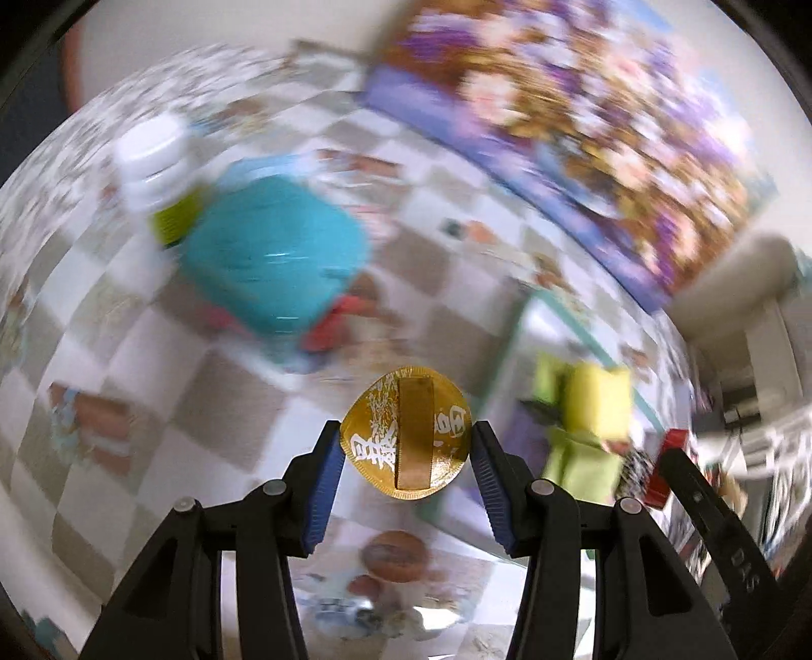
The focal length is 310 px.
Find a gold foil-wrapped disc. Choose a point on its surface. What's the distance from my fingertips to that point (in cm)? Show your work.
Where the fingertips would meet: at (404, 429), depth ~ 13.1 cm
Gold foil-wrapped disc: at (406, 435), depth ~ 11.1 cm
Forward = object depth - fingertip depth = 11.1 - 13.1 = -2.0 cm
Right of the fingertips ~ 0.1 cm
Down from the fingertips ~ -0.3 cm
Straight-line distance = sqrt(forward**2 + right**2 + down**2) = sqrt((-2.0)**2 + 0.1**2 + (-0.3)**2) = 2.0 cm
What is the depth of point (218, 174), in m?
0.224
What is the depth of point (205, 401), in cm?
17.2
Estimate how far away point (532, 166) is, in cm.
34.2
